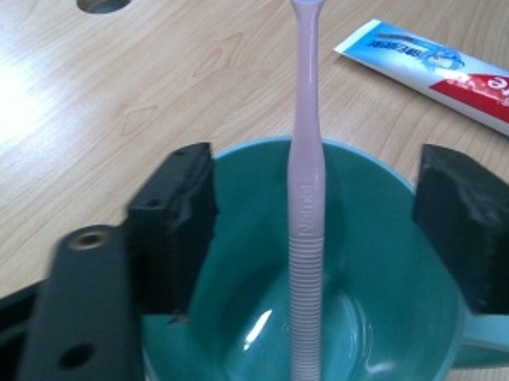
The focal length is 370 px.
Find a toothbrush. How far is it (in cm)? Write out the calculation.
Location: (308, 294)
Endpoints: (288, 176), (325, 176)
Size in the image = 325 − 288 = 37 px
True size ≈ 1.2 cm
Depth = focal length × true size ÷ size in the image = 370 × 1.2 ÷ 37 = 12.0 cm
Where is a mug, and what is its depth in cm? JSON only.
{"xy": [417, 330], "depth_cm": 13.0}
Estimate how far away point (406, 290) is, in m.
0.14
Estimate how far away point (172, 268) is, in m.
0.07
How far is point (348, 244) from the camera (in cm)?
15.9
